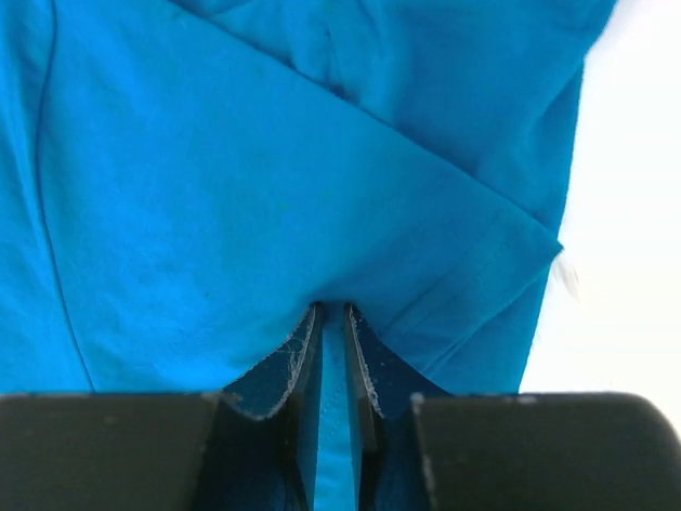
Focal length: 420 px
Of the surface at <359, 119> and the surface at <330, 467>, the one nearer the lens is the surface at <359, 119>.
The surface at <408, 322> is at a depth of 14.5 cm.
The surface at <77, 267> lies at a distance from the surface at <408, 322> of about 12.6 cm.
